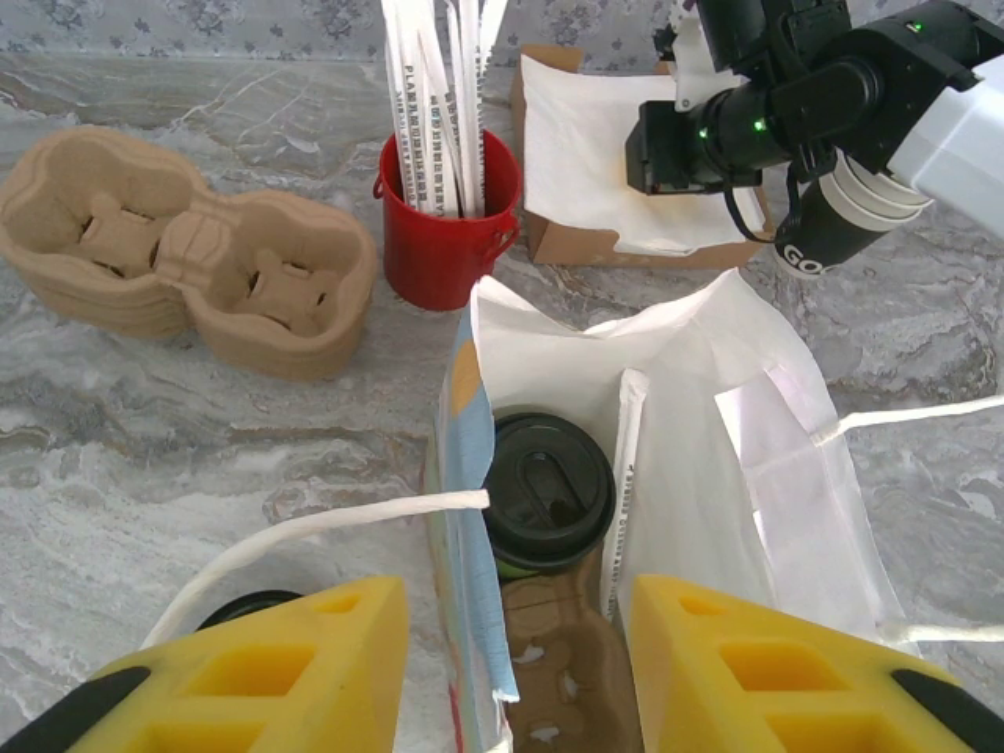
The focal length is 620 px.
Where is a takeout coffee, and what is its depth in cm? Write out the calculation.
Location: (546, 483)
Endpoints: (546, 573), (553, 416)
Apparent span = sqrt((553 - 546)^2 + (573 - 416)^2) = 157 px
True span ≈ 8.4 cm
Depth = focal length * true span / apparent span = 620 * 8.4 / 157 = 33.2 cm
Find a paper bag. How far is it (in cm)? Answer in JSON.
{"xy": [753, 471], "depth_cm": 24.7}
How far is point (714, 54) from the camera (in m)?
0.382
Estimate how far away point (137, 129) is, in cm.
52.7
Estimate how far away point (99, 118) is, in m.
0.525
